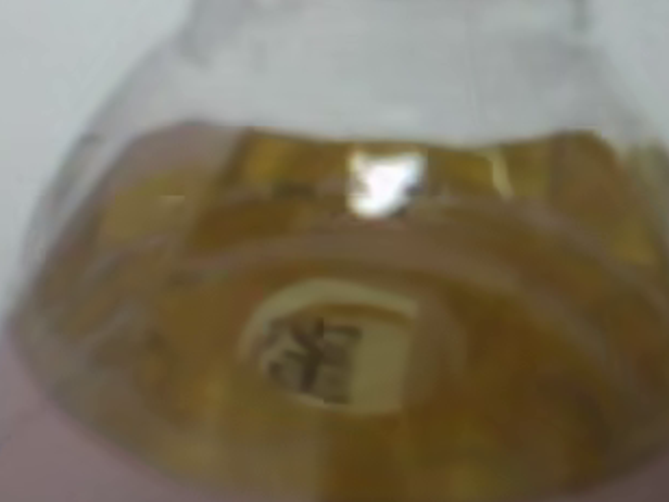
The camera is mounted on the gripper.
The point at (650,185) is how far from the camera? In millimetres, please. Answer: I'd estimate 282 mm.
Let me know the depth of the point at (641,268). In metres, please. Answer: It's about 0.27 m away.
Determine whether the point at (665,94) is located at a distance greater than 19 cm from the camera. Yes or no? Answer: yes
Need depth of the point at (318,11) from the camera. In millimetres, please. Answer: The depth is 385 mm.
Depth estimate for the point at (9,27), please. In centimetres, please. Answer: Approximately 43 cm.
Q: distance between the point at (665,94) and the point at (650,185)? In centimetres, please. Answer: 3 cm or so.
